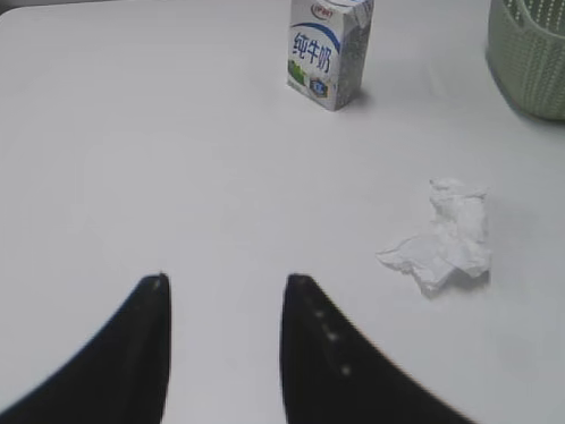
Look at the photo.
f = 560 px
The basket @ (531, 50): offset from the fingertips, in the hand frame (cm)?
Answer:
The basket @ (531, 50) is 23.8 cm right, 0.5 cm up and 33.5 cm forward.
